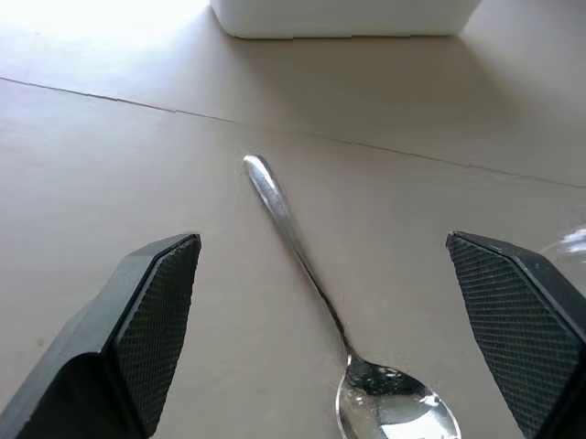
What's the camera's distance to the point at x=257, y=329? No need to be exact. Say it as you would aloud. Six inches.
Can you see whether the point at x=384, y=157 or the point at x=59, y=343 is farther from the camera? The point at x=384, y=157.
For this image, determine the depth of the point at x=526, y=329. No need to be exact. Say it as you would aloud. Three inches.
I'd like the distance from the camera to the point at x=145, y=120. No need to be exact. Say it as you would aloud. Nine inches.
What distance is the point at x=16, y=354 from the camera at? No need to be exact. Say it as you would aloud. Five inches.
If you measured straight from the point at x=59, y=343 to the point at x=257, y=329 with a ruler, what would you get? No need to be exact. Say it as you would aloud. Four inches.
